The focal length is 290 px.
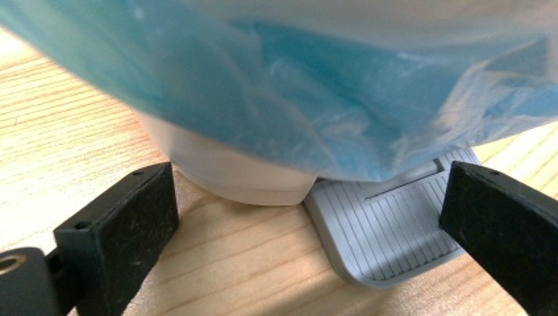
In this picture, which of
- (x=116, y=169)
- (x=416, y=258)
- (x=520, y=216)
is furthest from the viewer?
(x=116, y=169)

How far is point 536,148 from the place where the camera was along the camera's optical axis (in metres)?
0.134

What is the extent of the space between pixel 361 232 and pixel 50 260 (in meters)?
0.075

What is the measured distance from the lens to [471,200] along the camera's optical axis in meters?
0.076

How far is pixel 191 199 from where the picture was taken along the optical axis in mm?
105

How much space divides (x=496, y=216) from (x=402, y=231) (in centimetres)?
2.5

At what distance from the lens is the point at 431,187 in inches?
3.70

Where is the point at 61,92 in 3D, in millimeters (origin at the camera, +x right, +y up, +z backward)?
(-94, 28, -122)

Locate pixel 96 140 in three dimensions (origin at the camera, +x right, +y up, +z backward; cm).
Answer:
(-7.2, 0.7, -11.2)

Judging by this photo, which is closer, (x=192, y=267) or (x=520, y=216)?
(x=520, y=216)

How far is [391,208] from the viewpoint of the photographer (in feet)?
0.293

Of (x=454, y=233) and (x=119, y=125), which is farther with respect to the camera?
(x=119, y=125)

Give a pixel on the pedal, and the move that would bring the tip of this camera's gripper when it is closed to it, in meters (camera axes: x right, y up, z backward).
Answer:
(388, 231), offset (0.024, -0.015, 0.028)

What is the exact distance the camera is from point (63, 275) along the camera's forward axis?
0.053 metres

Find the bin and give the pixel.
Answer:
(237, 174)

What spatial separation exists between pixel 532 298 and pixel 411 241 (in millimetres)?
29

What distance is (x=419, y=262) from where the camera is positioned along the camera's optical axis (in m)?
0.084

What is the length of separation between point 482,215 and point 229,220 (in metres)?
0.076

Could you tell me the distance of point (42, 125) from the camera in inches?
4.45
